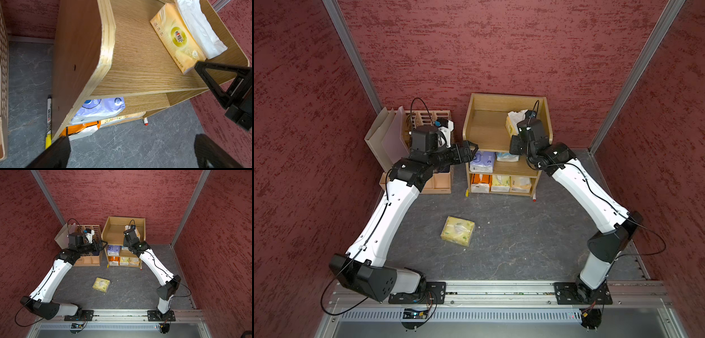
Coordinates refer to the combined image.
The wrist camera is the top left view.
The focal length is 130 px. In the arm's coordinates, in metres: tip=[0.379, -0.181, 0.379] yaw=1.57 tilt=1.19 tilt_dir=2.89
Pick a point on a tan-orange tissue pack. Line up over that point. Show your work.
Tan-orange tissue pack: at (175, 40)
Where the gripper would land: (61, 164)
Offset right in the picture ≈ 0.107 m
Offset up in the picture ≈ 0.174 m
Picture right, in the arm's axes = (cos(yaw), sin(yaw)) = (cos(1.57), sin(1.57)) = (0.001, 1.000)
Picture up, in the arm's axes = (-sin(yaw), cos(yaw)) = (-1.000, 0.001)
Move = offset right × picture right + offset up × picture up = 0.107 × (0.001, 1.000) + 0.174 × (-1.000, 0.001) = (-0.174, 0.107) m
New position = tip + move = (0.379, -0.181) + (-0.174, 0.107) = (0.205, -0.074) m
Length of the move = √((-0.174)² + 0.107²) = 0.204 m
Lined up before the move (within 0.02 m)? 0.204 ≥ 0.02, so no
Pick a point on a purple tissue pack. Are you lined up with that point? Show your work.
Purple tissue pack: at (100, 108)
Where the gripper would land: (61, 164)
Offset right in the picture ≈ 0.016 m
Offset up in the picture ≈ 0.072 m
Picture right, in the arm's axes = (cos(yaw), sin(yaw)) = (cos(1.57), sin(1.57)) = (0.001, 1.000)
Picture up, in the arm's axes = (-sin(yaw), cos(yaw)) = (-1.000, 0.001)
Move = offset right × picture right + offset up × picture up = 0.016 × (0.001, 1.000) + 0.072 × (-1.000, 0.001) = (-0.072, 0.016) m
New position = tip + move = (0.379, -0.181) + (-0.072, 0.016) = (0.307, -0.165) m
Length of the move = √((-0.072)² + 0.016²) = 0.074 m
Lined up (within 0.02 m)? 0.074 ≥ 0.02, so no
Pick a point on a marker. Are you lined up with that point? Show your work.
Marker: at (49, 115)
Where the gripper would land: (61, 164)
Offset right in the picture ≈ -0.066 m
Offset up in the picture ≈ 0.107 m
Picture right, in the arm's axes = (cos(yaw), sin(yaw)) = (cos(1.57), sin(1.57)) = (0.001, 1.000)
Picture up, in the arm's axes = (-sin(yaw), cos(yaw)) = (-1.000, 0.001)
Move = offset right × picture right + offset up × picture up = -0.066 × (0.001, 1.000) + 0.107 × (-1.000, 0.001) = (-0.107, -0.066) m
New position = tip + move = (0.379, -0.181) + (-0.107, -0.066) = (0.272, -0.247) m
Length of the move = √((-0.107)² + (-0.066)²) = 0.126 m
Lined up (within 0.02 m)? 0.126 ≥ 0.02, so no
